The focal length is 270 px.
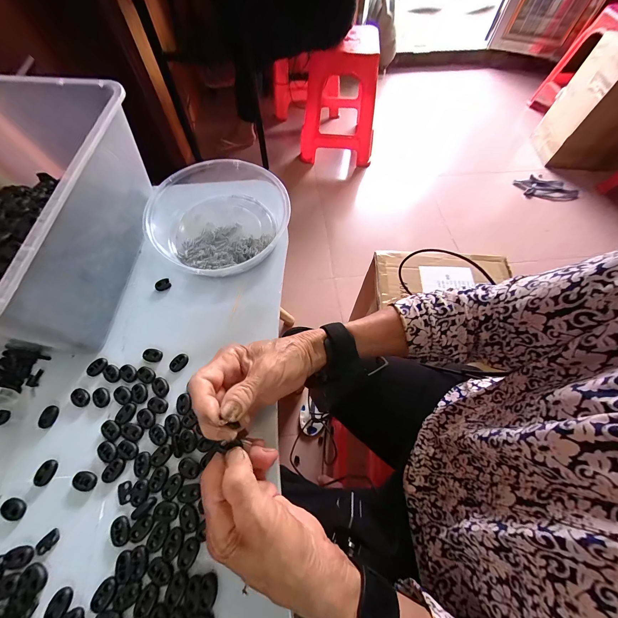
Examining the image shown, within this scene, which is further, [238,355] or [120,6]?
[120,6]

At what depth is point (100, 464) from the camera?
0.873 ft

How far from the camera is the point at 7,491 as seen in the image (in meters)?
0.258

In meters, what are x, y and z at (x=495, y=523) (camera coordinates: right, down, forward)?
(0.158, 0.182, 0.230)

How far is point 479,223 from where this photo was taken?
1637mm

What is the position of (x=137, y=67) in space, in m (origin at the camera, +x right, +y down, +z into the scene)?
(-0.660, -0.928, 1.049)

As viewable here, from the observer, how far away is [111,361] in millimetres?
312

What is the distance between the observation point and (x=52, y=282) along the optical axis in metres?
0.240

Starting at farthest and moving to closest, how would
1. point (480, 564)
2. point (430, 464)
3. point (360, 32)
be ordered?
1. point (360, 32)
2. point (430, 464)
3. point (480, 564)

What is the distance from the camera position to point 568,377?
243 mm

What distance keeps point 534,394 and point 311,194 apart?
1576mm

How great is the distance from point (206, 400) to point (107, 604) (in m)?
0.190

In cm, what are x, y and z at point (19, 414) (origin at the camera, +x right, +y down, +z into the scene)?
(-30.3, 11.1, 28.6)

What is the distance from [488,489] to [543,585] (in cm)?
7.9

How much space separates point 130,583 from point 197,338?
21.8 centimetres

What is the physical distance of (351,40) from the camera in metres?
1.302

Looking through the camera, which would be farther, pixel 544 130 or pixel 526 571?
pixel 544 130

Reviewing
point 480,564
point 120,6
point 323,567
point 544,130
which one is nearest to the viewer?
point 323,567

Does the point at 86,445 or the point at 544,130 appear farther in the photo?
the point at 544,130

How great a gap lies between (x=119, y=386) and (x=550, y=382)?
0.441 meters

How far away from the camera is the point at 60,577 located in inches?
9.08

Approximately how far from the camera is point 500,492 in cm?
24.6

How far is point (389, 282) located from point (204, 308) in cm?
45.1
